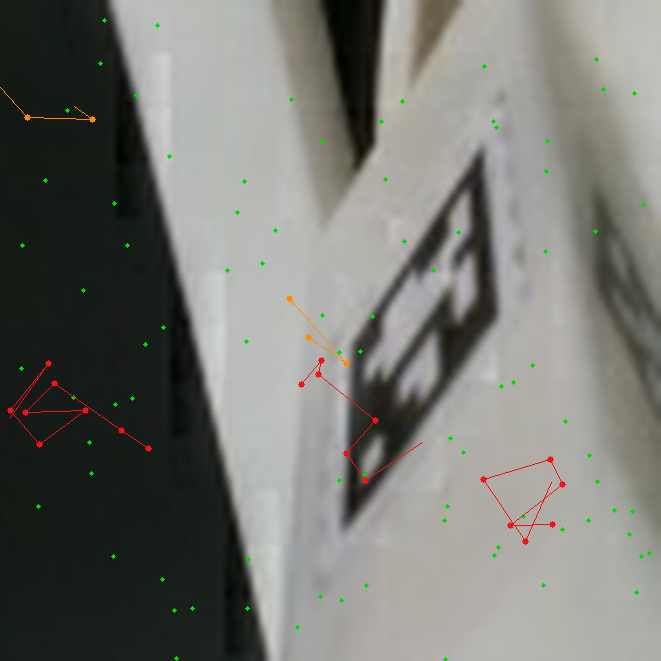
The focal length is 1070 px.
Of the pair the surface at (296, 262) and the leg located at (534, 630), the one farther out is the surface at (296, 262).
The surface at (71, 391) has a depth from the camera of 18.9 cm.
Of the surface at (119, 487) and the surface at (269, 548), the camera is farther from the surface at (119, 487).
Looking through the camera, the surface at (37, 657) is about 19.9 cm away.
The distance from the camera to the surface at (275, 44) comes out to 14.3 cm.
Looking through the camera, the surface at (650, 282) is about 10.8 cm away.
